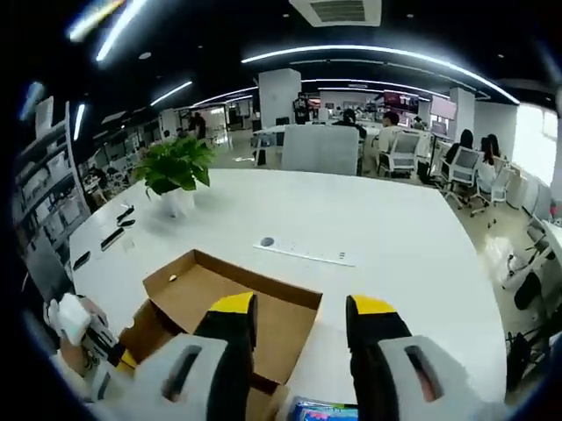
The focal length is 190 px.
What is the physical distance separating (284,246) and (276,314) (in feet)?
0.805

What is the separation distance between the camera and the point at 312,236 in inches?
21.27

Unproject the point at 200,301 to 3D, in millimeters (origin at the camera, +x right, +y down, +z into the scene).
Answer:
(-173, 158, 275)

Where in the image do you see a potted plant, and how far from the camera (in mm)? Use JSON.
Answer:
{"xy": [176, 167], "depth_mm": 562}

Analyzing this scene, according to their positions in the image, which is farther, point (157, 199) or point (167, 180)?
point (157, 199)

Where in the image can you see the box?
(219, 294)

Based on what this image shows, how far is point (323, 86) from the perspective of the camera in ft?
14.881

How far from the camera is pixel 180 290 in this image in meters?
0.288

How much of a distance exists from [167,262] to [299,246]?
0.410 m

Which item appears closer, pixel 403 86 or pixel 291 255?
pixel 291 255

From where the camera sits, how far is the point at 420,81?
3249mm

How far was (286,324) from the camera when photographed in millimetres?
261

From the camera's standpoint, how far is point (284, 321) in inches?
10.44

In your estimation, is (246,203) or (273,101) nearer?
(246,203)

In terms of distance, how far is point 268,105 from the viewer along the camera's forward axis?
4812 millimetres

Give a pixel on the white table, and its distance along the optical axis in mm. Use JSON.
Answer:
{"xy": [377, 219], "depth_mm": 593}

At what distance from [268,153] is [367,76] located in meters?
3.765

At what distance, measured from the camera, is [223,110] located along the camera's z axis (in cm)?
473.7

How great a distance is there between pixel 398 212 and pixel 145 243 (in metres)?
0.969

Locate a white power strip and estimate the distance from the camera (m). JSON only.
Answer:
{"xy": [302, 250], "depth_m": 0.493}

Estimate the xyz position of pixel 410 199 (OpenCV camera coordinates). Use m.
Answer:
(0.504, -0.064, 0.703)
